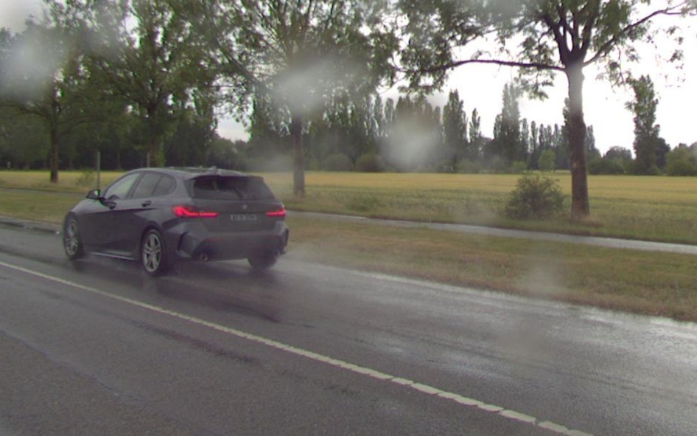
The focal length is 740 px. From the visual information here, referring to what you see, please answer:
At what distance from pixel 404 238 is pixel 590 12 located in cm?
614

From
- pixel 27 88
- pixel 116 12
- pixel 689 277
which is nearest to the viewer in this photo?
pixel 689 277

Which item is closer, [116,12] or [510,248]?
[510,248]

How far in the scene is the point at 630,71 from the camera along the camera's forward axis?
68.5ft

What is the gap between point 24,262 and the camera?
40.5 ft

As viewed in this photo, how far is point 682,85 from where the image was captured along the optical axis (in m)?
20.6

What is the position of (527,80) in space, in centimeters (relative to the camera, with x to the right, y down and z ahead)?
(588, -438, 2345)

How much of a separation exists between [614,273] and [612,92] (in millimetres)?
12238

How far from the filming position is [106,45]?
41971 mm

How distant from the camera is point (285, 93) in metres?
32.3

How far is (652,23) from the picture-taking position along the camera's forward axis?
65.0 feet

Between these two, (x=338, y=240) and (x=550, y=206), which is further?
(x=550, y=206)

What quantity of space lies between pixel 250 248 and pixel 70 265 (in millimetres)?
4078

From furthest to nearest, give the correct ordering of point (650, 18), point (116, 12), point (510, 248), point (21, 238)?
1. point (116, 12)
2. point (650, 18)
3. point (21, 238)
4. point (510, 248)

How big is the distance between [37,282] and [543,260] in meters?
7.48

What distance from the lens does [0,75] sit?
48.8 m

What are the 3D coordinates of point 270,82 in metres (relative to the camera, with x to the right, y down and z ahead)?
(-3.15, -5.47, 31.29)

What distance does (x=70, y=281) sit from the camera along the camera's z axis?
10048mm

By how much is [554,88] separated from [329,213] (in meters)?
16.3

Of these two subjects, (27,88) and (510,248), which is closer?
(510,248)

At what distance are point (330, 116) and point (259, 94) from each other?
3.03m

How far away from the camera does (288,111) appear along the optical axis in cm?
2909

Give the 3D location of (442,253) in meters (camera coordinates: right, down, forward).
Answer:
(1.76, 0.65, 13.70)
